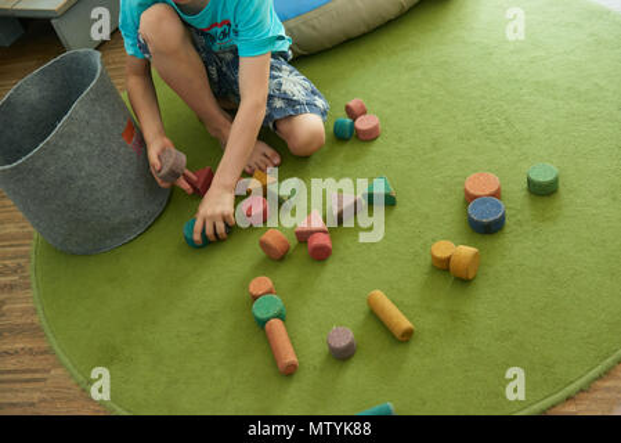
> How wide is the orange cylindrical block @ x=281, y=346, for grasping purposes, in m? Answer in JSON.
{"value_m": 0.03}
> Would you mind estimating how wide the blue cylindrical block @ x=486, y=215 is, in m? Answer in JSON.
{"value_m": 0.05}
> Can you estimate how long the yellow cylindrical block @ x=390, y=316 is, in m? Answer in JSON.
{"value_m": 0.08}
> Am I right that the yellow cylindrical block @ x=390, y=316 is wider than 0.04 meters? Answer in JSON.
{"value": false}
